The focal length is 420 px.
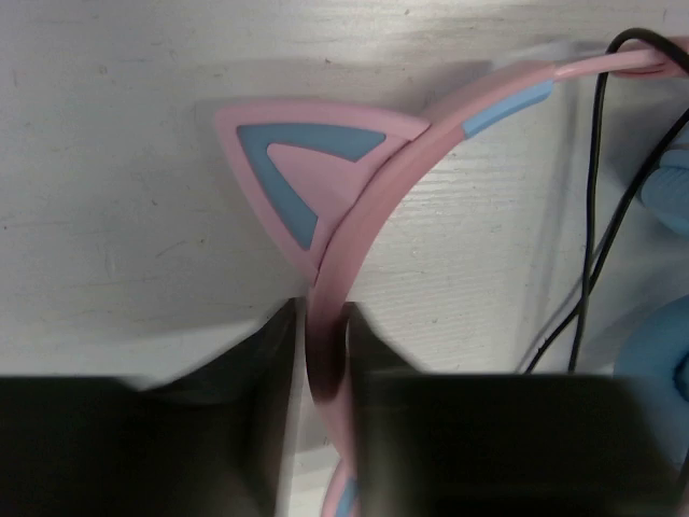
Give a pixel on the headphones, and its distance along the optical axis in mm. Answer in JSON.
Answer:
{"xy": [377, 185], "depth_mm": 117}

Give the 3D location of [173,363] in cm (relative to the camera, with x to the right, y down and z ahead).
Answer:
(-6.2, 3.8, 16.1)

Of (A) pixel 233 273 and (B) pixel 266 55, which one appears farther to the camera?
(A) pixel 233 273

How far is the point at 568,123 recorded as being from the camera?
0.458ft

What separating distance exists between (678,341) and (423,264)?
111mm

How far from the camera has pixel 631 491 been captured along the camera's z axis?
0.030 metres

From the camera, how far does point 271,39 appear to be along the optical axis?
0.372 feet

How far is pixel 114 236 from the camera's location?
13.3 centimetres

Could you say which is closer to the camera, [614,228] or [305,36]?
[305,36]

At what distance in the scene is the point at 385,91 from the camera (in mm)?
125

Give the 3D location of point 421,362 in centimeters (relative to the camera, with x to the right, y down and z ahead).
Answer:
(3.7, 4.3, 18.2)

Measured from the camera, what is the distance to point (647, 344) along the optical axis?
0.584 feet

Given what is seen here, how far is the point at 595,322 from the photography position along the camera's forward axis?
18.9 cm

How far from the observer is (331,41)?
0.116 meters

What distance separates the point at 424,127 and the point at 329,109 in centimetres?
2.6

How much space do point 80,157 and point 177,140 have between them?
0.028 metres

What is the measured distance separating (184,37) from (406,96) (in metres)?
0.064

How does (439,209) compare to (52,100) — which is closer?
(52,100)
